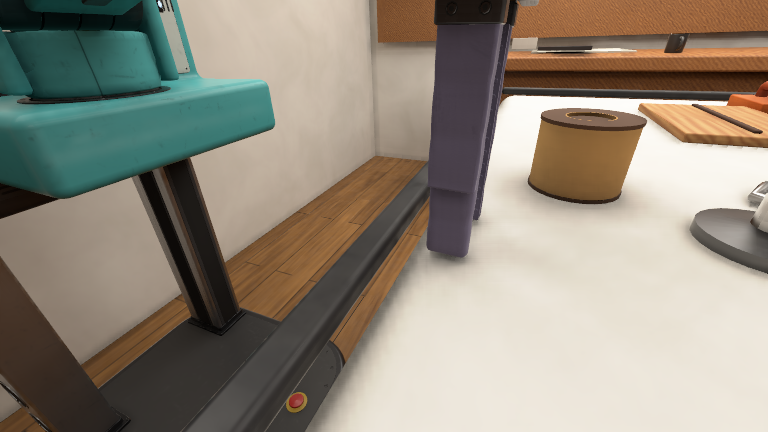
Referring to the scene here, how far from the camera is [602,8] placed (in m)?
2.014

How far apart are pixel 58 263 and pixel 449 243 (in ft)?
4.629

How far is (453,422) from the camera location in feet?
0.359

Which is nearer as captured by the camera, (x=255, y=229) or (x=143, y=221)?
(x=143, y=221)

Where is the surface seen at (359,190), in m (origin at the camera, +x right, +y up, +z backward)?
(-0.189, 0.197, -2.459)

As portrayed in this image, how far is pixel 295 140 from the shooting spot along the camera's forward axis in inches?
80.34

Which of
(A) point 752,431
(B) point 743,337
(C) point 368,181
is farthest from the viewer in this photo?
(C) point 368,181

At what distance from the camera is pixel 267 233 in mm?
1930

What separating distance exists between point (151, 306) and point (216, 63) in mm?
1107

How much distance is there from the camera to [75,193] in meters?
0.345

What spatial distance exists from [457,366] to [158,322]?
1584 mm

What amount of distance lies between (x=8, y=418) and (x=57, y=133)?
128.9 cm

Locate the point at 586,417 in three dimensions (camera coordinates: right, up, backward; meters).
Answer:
(0.070, -0.069, -0.110)

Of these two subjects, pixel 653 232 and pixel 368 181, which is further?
pixel 368 181

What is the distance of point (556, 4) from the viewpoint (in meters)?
2.093

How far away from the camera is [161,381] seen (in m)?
0.792

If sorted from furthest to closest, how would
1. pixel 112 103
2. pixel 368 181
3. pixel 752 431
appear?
pixel 368 181
pixel 112 103
pixel 752 431

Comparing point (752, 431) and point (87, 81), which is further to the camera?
point (87, 81)

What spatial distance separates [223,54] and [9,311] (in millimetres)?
1325

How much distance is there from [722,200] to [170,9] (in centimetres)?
77.7

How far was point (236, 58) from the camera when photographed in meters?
1.538

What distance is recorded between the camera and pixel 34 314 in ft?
1.760

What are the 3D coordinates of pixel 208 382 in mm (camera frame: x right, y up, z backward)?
(-433, -411, -786)
